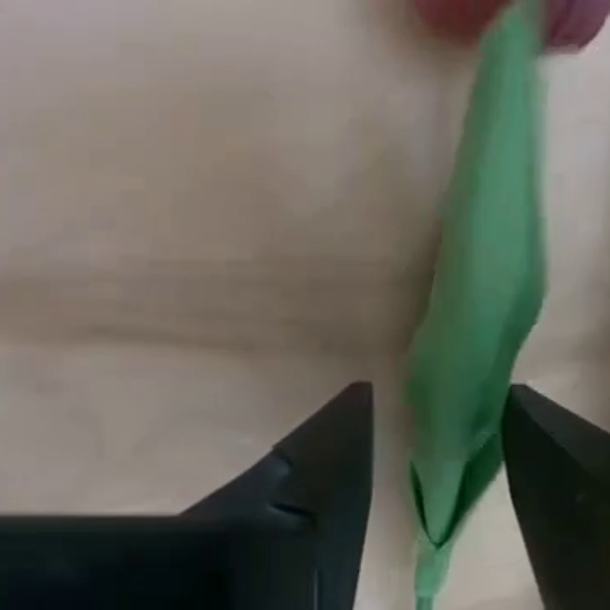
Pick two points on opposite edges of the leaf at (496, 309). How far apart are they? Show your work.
True span ≈ 1.9 cm
Endpoints: (431, 294), (535, 318)
Apparent span = sqrt((535 - 431)^2 + (318 - 294)^2) = 107 px
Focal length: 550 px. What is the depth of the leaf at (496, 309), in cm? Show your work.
Distance = focal length * true span / apparent span = 550 * 1.9 / 107 = 9.8 cm
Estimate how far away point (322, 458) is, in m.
0.07
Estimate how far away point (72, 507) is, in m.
0.10
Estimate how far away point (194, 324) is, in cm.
9.9
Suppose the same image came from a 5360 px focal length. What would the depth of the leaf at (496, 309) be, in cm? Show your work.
Distance = focal length * true span / apparent span = 5360 * 1.9 / 107 = 95.2 cm
